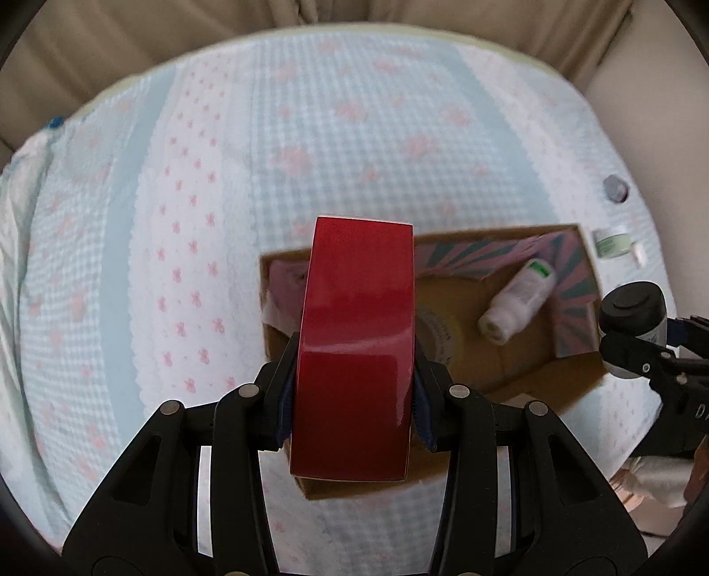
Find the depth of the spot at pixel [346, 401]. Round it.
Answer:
about 8cm
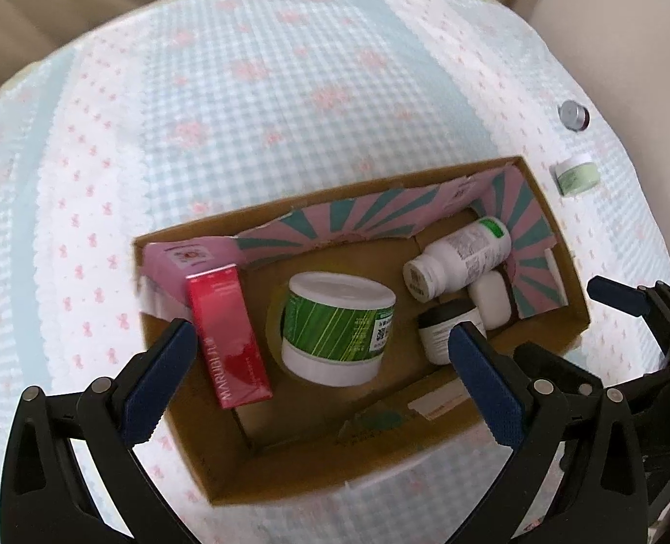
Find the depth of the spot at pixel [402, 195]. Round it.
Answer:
about 20cm
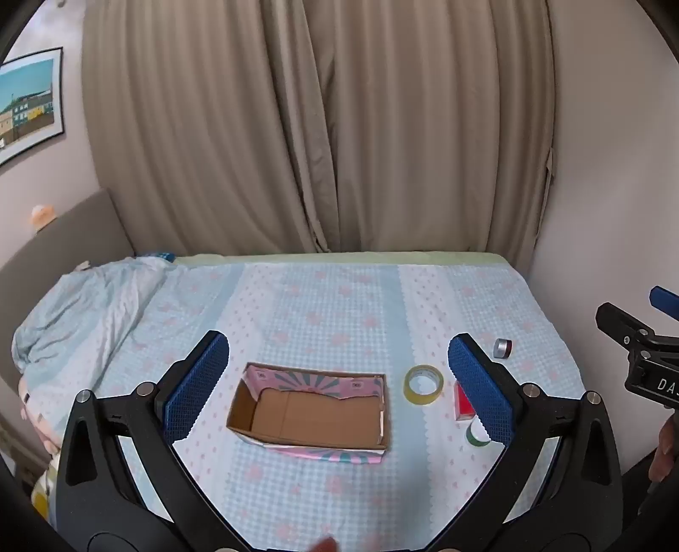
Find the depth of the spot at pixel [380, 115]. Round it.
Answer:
about 80cm
